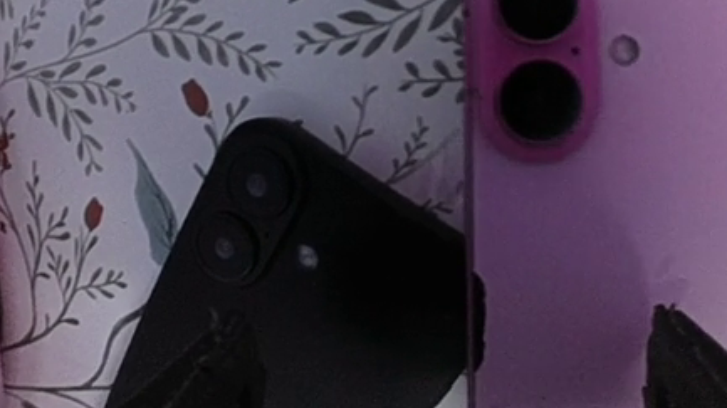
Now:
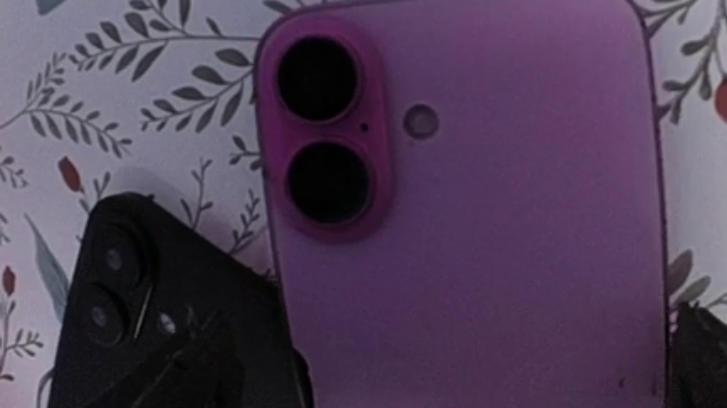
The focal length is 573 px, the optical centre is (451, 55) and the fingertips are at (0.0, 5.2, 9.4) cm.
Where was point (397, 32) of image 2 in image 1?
out of view
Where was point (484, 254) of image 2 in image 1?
[668, 177]
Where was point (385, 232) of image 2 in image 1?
[584, 153]
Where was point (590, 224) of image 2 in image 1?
out of view
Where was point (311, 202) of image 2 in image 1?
[519, 119]
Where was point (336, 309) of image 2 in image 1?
[522, 231]
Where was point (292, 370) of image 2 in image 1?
[467, 295]
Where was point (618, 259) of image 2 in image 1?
out of view
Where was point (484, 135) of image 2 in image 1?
[677, 66]
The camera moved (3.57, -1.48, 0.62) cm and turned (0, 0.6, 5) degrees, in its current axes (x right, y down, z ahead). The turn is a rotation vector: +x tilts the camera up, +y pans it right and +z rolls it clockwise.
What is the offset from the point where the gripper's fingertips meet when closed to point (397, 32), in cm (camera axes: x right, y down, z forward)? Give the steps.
In image 1: out of view, so can't triangulate
Depth by eye ≈ 9.8 cm
Right of the camera = (x - centre x) · depth / focal length = (397 - 451) · 9.8 / 573 = -0.9 cm
Down from the camera = (y - centre y) · depth / focal length = (32 - 55) · 9.8 / 573 = -0.4 cm
Offset = (right, down, depth) - fingertips = (-0.9, -0.4, 9.8) - (0.0, 5.2, 9.4) = (-0.9, -5.6, 0.4) cm
Would closing now pinch that exact spot? no
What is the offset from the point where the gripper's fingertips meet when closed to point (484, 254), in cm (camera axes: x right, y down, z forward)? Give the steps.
In image 1: (668, 177)
Lens distortion: too large to triangulate
Depth by eye ≈ 9.4 cm
Right of the camera = (x - centre x) · depth / focal length = (484 - 451) · 9.4 / 573 = 0.5 cm
Down from the camera = (y - centre y) · depth / focal length = (254 - 55) · 9.4 / 573 = 3.3 cm
Offset = (right, down, depth) - fingertips = (0.5, 3.3, 9.4) - (0.0, 5.2, 9.4) = (0.5, -1.9, 0.0) cm
Would closing now pinch that exact spot? maybe
